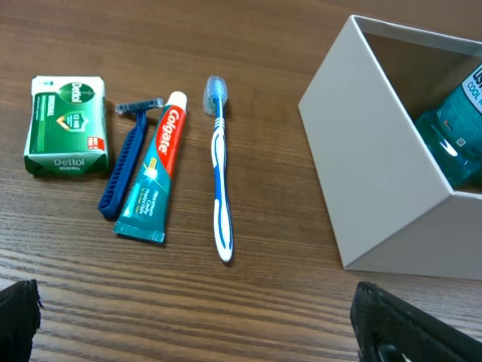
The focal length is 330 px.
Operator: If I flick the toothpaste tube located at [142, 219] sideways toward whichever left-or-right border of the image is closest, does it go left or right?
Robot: left
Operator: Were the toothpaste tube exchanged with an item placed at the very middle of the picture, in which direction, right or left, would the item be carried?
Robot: left
